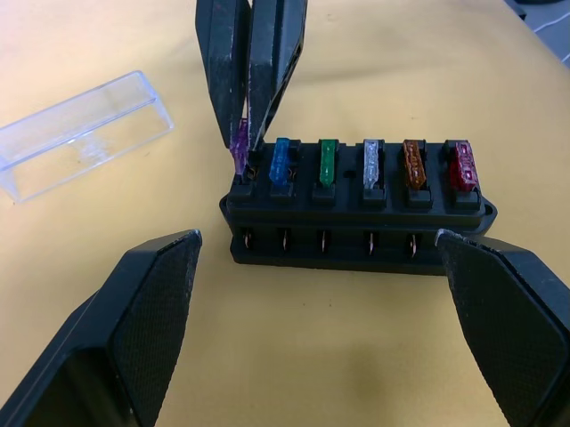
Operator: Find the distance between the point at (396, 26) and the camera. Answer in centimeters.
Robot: Approx. 24 cm
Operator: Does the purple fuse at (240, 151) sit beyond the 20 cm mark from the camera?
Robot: No
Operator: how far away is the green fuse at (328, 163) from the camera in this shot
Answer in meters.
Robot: Approx. 0.13 m
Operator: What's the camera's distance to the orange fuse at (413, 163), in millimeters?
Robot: Approx. 125 mm
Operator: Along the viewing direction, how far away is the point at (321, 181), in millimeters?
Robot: Approx. 126 mm
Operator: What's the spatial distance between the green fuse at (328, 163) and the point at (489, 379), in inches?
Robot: Approx. 3 in
